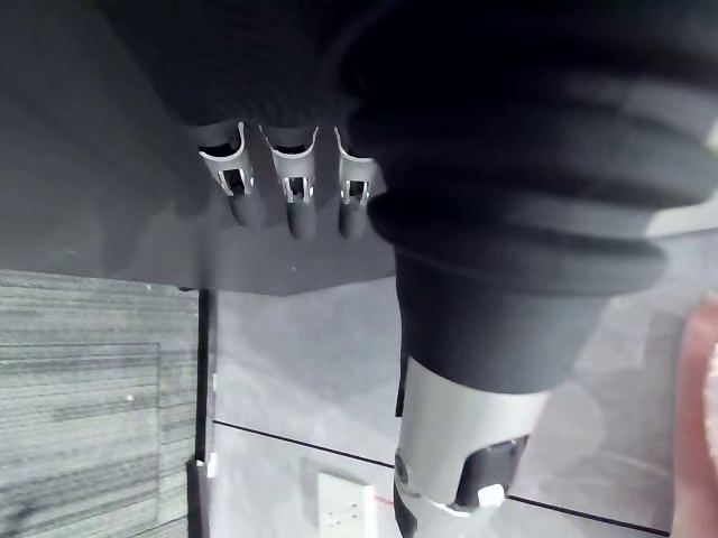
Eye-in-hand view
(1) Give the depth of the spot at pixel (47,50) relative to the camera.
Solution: Maybe 9.8 cm.
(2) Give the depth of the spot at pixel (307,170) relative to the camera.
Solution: Maybe 13.6 cm.
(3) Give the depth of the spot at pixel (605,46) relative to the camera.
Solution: Maybe 3.9 cm.
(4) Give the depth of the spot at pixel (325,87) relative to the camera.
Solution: Maybe 6.1 cm.
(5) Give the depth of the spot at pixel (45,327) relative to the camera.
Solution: Maybe 53.2 cm.
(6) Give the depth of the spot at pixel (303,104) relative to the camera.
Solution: Maybe 6.6 cm.
